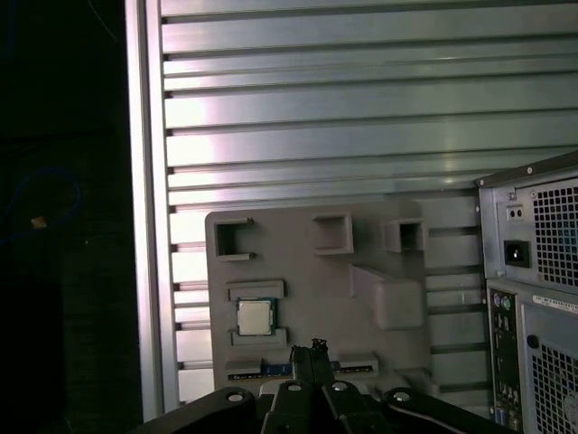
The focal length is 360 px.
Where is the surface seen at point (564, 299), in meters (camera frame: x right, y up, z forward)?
(0.201, -0.057, 0.258)

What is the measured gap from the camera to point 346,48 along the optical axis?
374 millimetres

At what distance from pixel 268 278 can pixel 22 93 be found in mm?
1344

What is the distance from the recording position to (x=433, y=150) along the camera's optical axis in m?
0.37

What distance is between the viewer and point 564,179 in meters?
0.27

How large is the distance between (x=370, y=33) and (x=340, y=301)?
11.05 inches

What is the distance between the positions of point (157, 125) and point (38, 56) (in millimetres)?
1222

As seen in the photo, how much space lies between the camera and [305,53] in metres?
0.37

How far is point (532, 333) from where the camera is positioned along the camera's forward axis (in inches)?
11.48

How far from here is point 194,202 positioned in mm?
369

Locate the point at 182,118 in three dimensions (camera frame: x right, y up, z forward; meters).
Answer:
(-0.111, 0.107, 0.371)

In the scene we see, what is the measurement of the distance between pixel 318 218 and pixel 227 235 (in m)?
0.09

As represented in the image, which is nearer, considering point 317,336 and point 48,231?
point 317,336

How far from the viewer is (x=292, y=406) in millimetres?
97

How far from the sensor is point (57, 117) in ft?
4.00

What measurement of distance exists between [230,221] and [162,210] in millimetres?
88

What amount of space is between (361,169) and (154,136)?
0.713 ft

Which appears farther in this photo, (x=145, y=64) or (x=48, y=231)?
(x=48, y=231)

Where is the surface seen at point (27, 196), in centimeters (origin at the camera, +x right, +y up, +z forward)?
(-89.6, 8.5, 120.9)

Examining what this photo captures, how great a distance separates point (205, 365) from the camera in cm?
36.4
